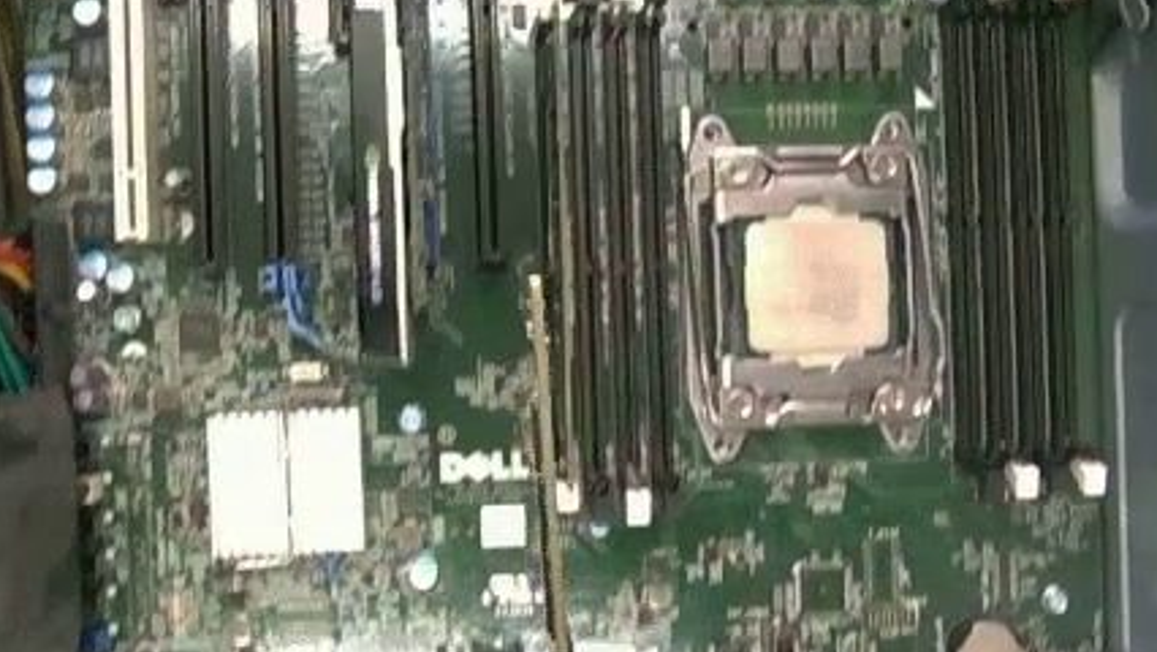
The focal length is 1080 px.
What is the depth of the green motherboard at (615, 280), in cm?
32.9
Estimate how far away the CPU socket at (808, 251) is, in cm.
32.5
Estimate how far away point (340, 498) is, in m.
0.311
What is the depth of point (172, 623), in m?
0.317
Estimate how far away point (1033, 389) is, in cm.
32.5
